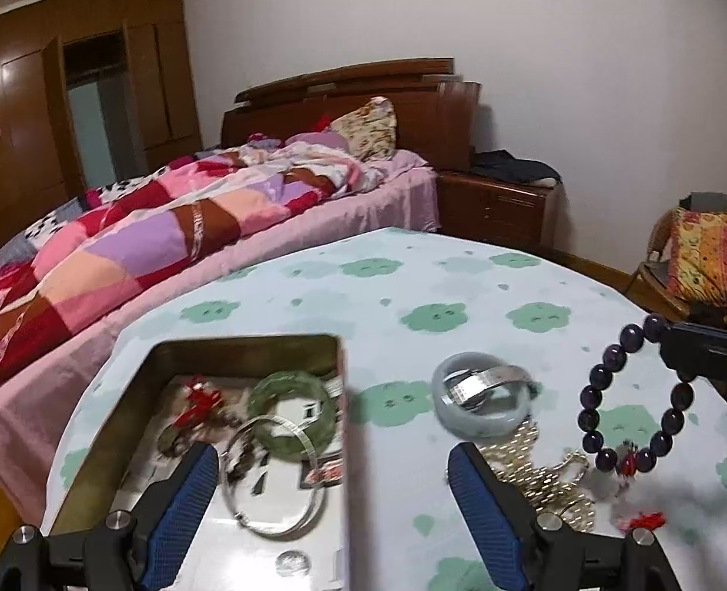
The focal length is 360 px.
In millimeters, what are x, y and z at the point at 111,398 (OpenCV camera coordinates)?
(-215, 82, 246)

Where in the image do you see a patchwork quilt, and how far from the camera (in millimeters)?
(140, 245), 782 millimeters

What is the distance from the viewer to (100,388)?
0.260 metres

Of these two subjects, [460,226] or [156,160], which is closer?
[460,226]

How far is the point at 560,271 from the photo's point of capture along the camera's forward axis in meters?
0.402

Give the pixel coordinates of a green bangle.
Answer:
(293, 404)

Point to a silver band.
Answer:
(487, 383)

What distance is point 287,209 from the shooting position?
114.5 centimetres

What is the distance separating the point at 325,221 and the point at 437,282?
83.3 cm

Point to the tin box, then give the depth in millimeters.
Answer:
(164, 351), 251 millimeters

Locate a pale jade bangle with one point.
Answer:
(475, 416)

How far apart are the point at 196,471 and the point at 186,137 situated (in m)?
3.771

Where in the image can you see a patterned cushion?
[716,257]

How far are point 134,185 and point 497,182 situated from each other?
1.937 metres

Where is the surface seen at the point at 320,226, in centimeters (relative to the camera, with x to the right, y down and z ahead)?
(-13.5, -22.3, 115.0)

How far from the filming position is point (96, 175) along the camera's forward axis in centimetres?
292.7

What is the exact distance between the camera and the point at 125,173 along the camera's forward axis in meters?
2.988

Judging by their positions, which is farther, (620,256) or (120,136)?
(120,136)

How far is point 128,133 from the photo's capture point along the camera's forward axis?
2.656 meters

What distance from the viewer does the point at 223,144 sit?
2.637 m

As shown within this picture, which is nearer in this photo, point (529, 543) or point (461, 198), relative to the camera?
point (529, 543)

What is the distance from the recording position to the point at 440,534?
160 millimetres

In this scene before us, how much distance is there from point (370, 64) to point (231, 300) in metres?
2.005
